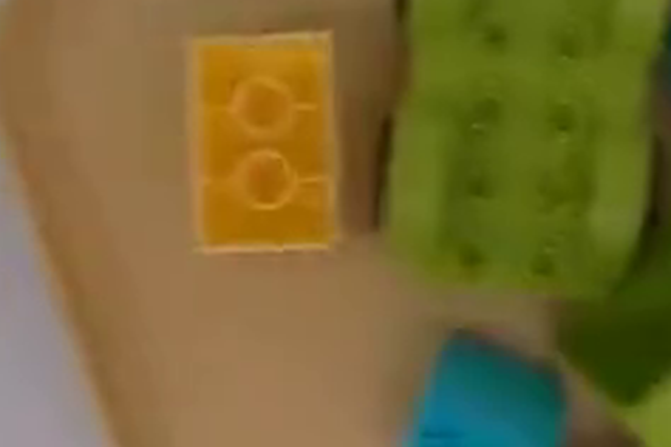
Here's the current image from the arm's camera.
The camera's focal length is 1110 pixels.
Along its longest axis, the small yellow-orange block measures 4.8 centimeters.
